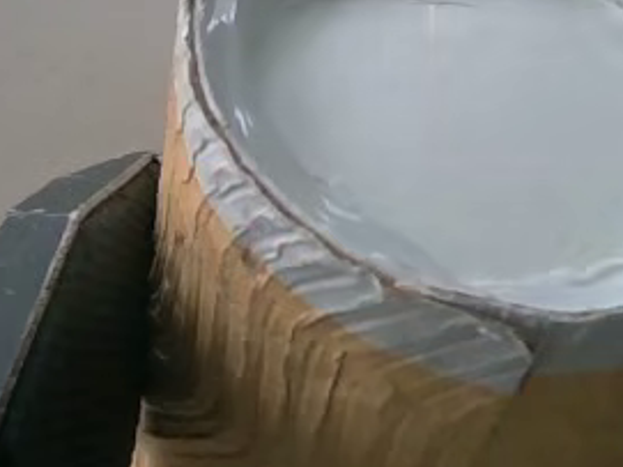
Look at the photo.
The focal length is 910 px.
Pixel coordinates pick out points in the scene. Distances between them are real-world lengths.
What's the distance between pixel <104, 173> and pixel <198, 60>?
2.1 centimeters
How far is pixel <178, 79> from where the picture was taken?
7.7 centimeters
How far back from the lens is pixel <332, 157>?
7.3 centimeters
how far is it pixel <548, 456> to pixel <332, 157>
2.9 centimeters
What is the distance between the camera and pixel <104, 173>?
9.0 centimeters
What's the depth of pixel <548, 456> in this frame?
7.3 centimeters
